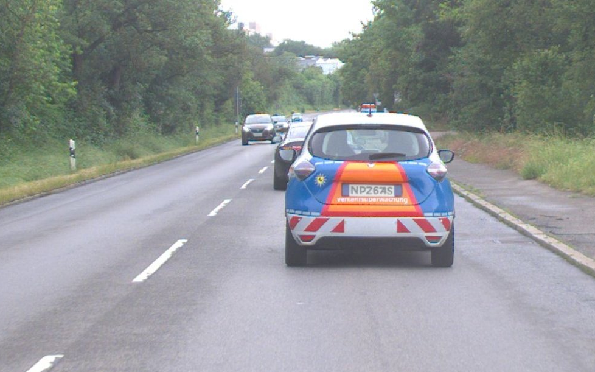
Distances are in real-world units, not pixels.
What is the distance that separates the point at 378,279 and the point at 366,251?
61 centimetres

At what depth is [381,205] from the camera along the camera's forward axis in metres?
19.8

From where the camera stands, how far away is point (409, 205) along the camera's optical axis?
64.9 feet

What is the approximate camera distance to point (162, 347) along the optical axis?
1366cm

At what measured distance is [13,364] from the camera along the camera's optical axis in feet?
42.4

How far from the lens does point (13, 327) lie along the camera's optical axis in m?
15.4

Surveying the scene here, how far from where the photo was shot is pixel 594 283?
1877cm

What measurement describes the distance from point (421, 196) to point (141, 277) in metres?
2.78

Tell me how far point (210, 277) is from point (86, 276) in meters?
1.41

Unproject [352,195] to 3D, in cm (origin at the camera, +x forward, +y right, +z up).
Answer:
(1990, 52, -9)

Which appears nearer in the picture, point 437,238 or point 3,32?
point 437,238

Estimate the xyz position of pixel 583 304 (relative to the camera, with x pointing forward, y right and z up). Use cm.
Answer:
(1686, 232, -95)

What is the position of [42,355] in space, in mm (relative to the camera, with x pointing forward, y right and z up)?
(13247, -1609, -1064)

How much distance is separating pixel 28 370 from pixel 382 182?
25.2 feet

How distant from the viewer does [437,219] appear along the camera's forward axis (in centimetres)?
1976

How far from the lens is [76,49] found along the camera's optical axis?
234 ft

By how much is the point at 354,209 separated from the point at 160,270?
1.98m

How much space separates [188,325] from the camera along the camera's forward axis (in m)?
15.1

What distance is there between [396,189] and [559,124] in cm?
3584
